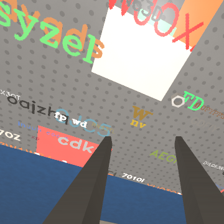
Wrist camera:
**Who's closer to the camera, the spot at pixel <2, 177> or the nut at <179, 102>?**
the nut at <179, 102>

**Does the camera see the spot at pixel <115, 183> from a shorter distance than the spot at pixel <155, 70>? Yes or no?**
no

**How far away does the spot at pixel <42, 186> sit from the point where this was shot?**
1.85 m

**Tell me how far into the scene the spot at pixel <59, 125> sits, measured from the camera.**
0.21 m

